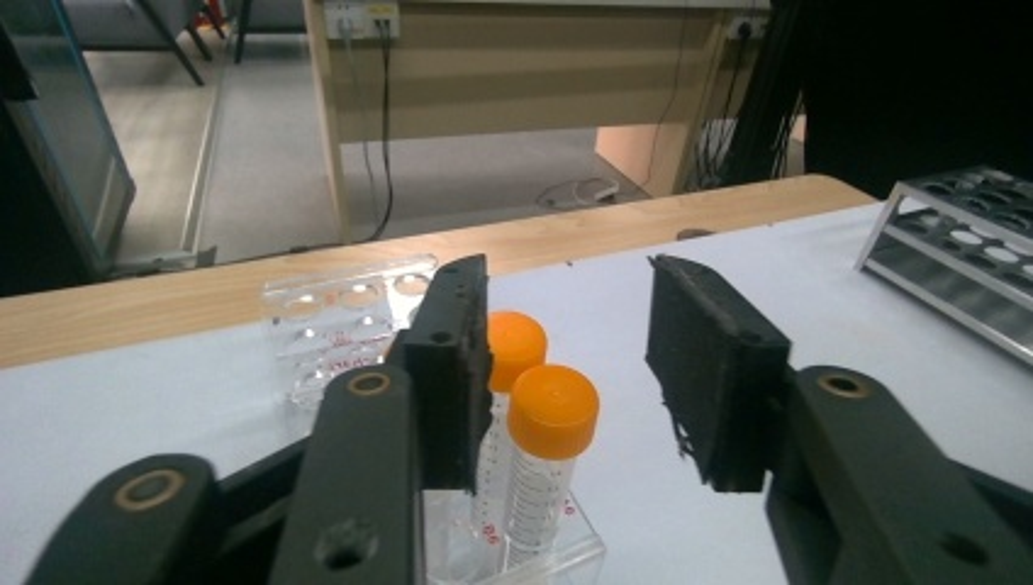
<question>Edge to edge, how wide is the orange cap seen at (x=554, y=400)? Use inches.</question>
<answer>0.8 in or so.</answer>
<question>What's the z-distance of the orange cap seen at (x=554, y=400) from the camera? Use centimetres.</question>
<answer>It's roughly 11.7 cm from the lens.</answer>
